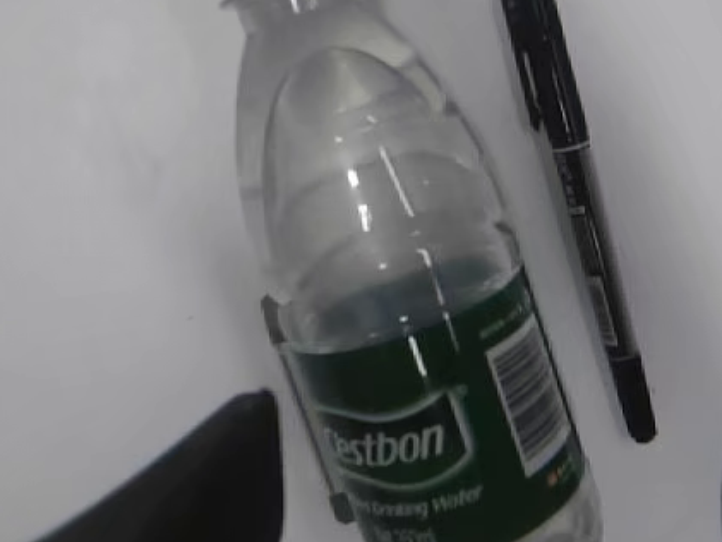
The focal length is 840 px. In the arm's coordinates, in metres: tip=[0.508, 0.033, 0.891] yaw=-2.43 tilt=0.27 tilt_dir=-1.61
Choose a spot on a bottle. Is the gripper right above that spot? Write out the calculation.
Bottle: at (386, 246)
Where the gripper would land: (446, 348)
Error right in the picture: about -0.012 m
Error up in the picture: about 0.022 m
Picture right, in the arm's axes = (cos(yaw), sin(yaw)) = (cos(-2.43), sin(-2.43)) = (-0.757, -0.653)
Picture up, in the arm's axes = (-sin(yaw), cos(yaw)) = (0.653, -0.757)
Move = error right * picture right + error up * picture up = -0.012 * (-0.757, -0.653) + 0.022 * (0.653, -0.757) = (0.023, -0.009) m
Target = tip + move = (0.508, 0.033) + (0.023, -0.009) = (0.531, 0.024) m
Length of the move = sqrt(0.023^2 + (-0.009)^2) = 0.025 m
Lined up (within 0.02 m)? 0.025 >= 0.02, so no
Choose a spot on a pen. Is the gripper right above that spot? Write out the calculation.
Pen: at (546, 78)
Where the gripper would land: (446, 348)
Error right in the picture: about 0.033 m
Error up in the picture: about 0.057 m
Picture right, in the arm's axes = (cos(yaw), sin(yaw)) = (cos(-2.43), sin(-2.43)) = (-0.757, -0.653)
Picture up, in the arm's axes = (-sin(yaw), cos(yaw)) = (0.653, -0.757)
Move = error right * picture right + error up * picture up = 0.033 * (-0.757, -0.653) + 0.057 * (0.653, -0.757) = (0.012, -0.065) m
Target = tip + move = (0.508, 0.033) + (0.012, -0.065) = (0.520, -0.032) m
Length of the move = sqrt(0.012^2 + (-0.065)^2) = 0.066 m
Lined up (within 0.02 m)? 0.066 >= 0.02, so no
